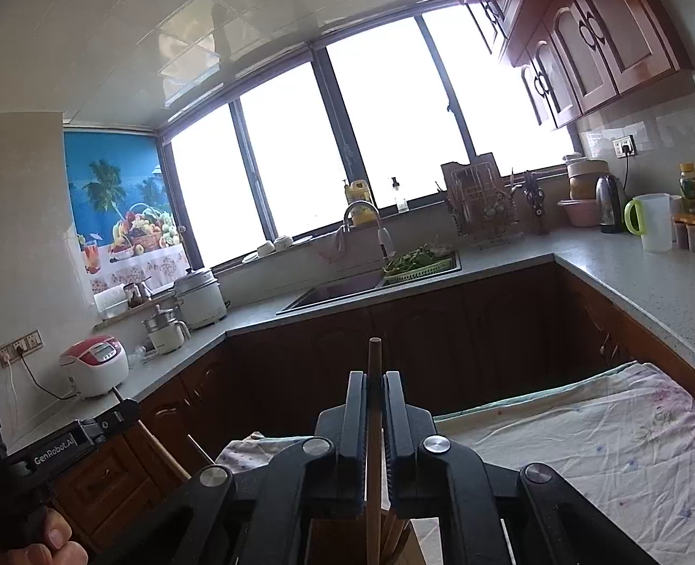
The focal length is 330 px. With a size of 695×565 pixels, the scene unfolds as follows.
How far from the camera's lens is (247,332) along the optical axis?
1.443 metres

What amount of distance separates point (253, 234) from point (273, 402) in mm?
1153

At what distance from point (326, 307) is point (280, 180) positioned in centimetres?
112.7

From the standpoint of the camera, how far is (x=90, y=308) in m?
1.322

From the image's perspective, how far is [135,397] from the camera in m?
0.941

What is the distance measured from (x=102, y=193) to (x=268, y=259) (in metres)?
1.182

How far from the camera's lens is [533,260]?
103.2 centimetres

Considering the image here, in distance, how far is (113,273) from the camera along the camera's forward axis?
1605mm

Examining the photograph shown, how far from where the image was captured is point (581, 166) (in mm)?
1133

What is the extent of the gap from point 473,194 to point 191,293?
1.541 metres

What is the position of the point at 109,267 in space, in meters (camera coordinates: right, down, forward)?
(-1.393, -0.101, 1.585)

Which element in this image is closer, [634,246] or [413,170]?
[634,246]

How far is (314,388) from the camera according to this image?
56.32 inches

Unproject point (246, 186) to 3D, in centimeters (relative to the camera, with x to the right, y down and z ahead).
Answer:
(-68.8, -64.5, 211.6)

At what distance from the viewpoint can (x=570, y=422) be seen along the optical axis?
35.6 cm

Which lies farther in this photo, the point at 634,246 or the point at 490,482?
the point at 634,246

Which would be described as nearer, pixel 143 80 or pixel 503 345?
pixel 503 345
